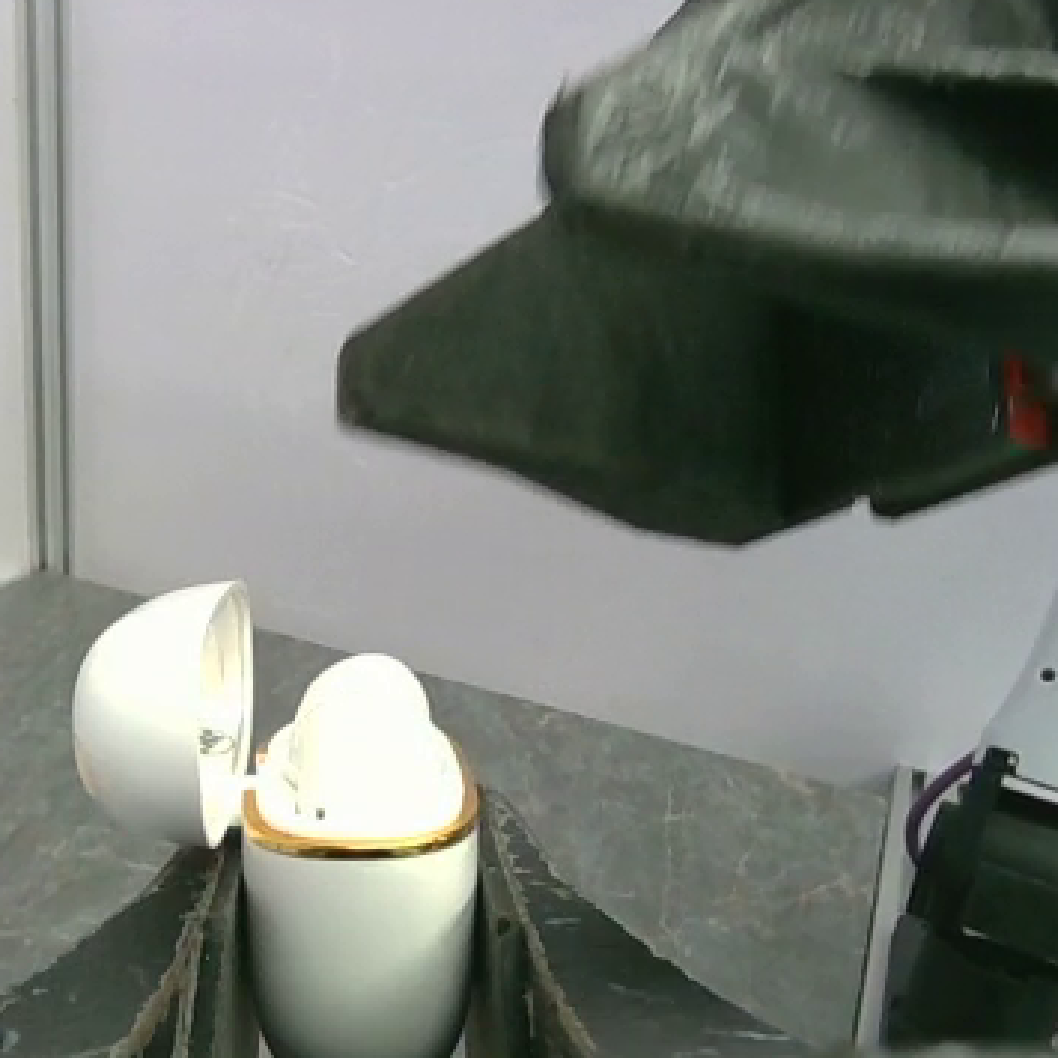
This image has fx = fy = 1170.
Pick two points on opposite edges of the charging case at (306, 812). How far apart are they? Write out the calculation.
True size ≈ 5.2 cm
Opposite edges: (156, 598), (459, 1029)
Size in pixels = √((459 − 156)² + (1029 − 598)²) = 527 px
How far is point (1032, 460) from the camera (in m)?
0.157
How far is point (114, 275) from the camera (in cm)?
94.7
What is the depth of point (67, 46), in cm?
89.4
